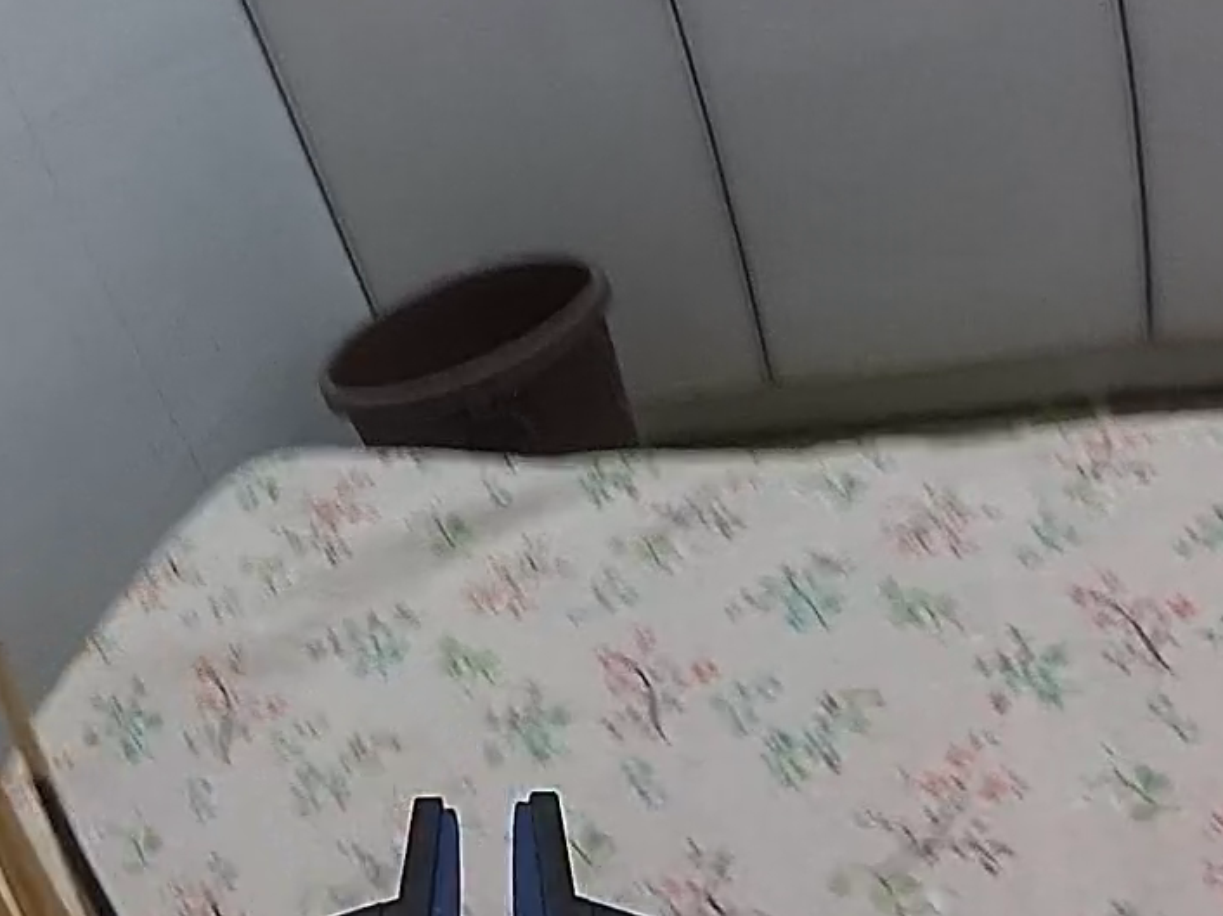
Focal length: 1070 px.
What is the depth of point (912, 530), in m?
0.447
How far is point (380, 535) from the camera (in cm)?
55.0
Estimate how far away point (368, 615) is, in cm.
52.9
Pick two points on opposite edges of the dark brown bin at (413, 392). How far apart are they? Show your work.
True size ≈ 24.8 cm
Edge pixels: (323, 380), (612, 349)
Size in pixels = √((612 - 323)² + (380 - 349)²) = 291 px
